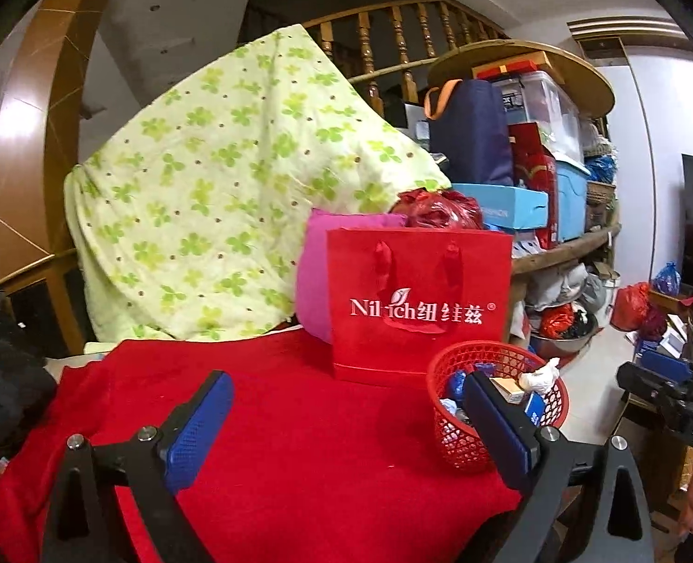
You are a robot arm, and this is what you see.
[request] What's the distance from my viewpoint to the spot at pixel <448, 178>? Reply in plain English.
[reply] About 815 mm.
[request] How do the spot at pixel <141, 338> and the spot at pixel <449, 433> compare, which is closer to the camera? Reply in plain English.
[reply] That would be the spot at pixel <449, 433>.
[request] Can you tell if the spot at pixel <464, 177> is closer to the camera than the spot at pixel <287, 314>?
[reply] Yes
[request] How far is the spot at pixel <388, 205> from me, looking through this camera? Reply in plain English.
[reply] About 743 mm from the camera.
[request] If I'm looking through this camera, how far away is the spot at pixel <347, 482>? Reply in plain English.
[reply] Roughly 361 mm from the viewpoint.
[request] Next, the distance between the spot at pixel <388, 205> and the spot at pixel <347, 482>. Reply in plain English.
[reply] Just about 650 mm.
